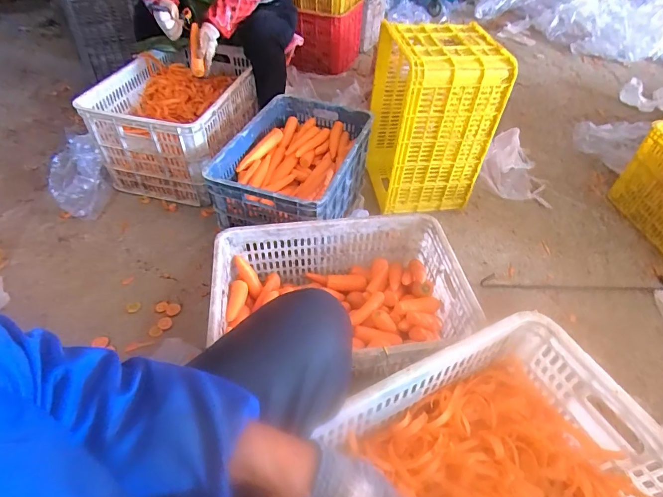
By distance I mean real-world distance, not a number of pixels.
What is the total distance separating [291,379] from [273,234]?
1.692 ft

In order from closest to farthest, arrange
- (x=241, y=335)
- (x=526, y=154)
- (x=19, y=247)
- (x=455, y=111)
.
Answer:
(x=241, y=335)
(x=455, y=111)
(x=19, y=247)
(x=526, y=154)

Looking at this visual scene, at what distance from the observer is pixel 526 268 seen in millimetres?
1234

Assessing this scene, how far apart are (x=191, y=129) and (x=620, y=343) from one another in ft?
4.377

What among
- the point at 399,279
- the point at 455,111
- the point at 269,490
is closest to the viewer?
the point at 269,490

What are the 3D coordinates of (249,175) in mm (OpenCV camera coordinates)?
(-258, -231, 1227)

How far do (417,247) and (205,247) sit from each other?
2.147ft

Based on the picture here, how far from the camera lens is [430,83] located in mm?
1025

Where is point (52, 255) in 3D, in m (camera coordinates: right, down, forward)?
(-0.869, 0.021, 1.215)

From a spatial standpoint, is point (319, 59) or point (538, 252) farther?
point (319, 59)

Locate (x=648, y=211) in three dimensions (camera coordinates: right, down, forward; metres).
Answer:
(1.109, -0.130, 1.366)

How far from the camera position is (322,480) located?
1.092ft

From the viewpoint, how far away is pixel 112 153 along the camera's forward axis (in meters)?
1.307

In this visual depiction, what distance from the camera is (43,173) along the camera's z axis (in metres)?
1.453

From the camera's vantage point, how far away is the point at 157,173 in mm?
1323

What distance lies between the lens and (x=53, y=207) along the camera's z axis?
139.7 cm

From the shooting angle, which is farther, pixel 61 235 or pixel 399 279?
pixel 61 235

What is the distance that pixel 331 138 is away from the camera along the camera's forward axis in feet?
4.501

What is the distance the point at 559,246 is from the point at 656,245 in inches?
13.32

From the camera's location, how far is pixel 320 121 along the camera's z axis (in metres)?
1.421

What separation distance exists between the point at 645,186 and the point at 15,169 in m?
2.311

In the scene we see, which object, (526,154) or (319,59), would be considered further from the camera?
(319,59)

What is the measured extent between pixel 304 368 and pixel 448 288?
0.535 m
